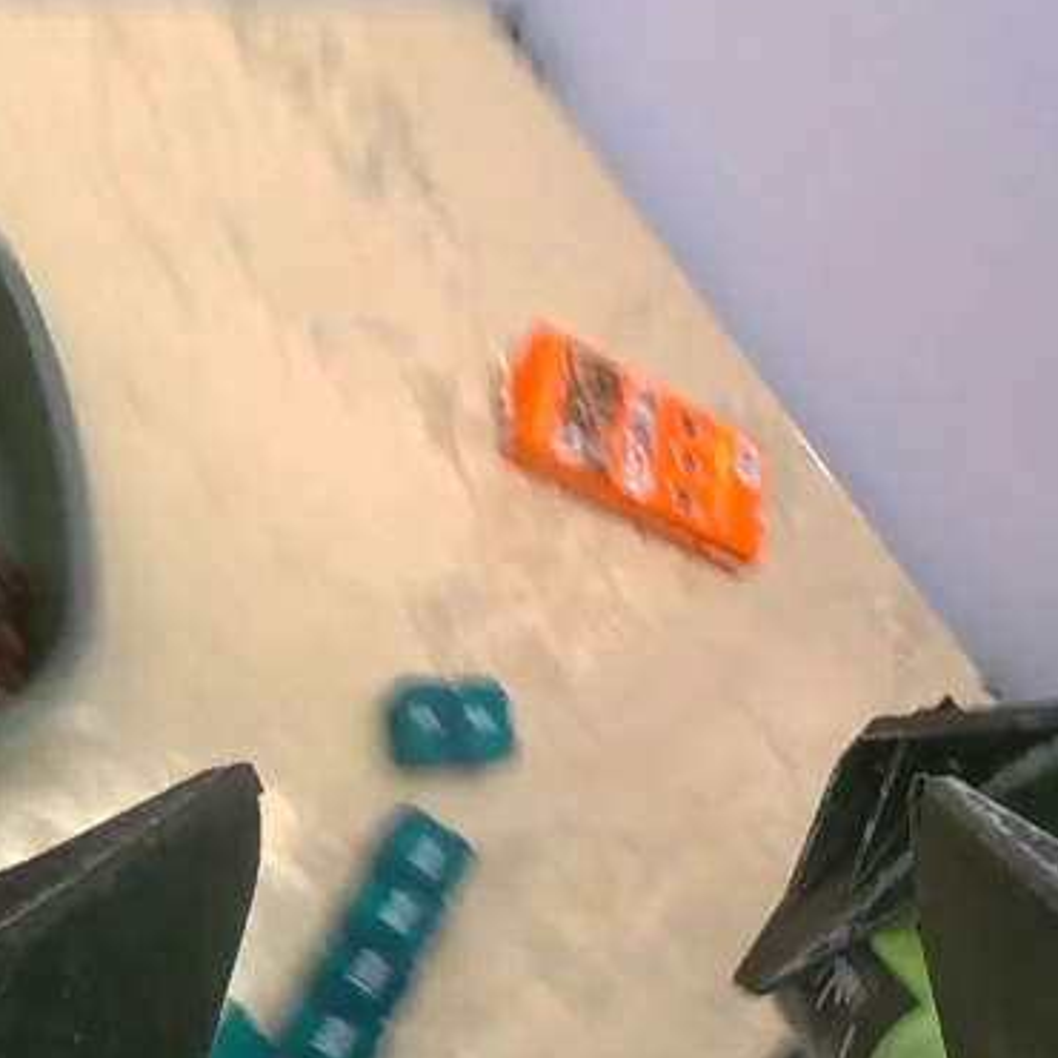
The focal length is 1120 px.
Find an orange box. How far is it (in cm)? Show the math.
Location: (587, 424)
Edges: (503, 381), (764, 511)
Apparent size = √((764 − 503)² + (511 − 381)²) = 292 px
True size ≈ 18.7 cm
Distance = focal length × true size / apparent size = 1120 × 18.7 / 292 = 71.7 cm
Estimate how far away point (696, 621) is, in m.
0.678
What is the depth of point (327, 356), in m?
0.606
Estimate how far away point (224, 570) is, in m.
0.511
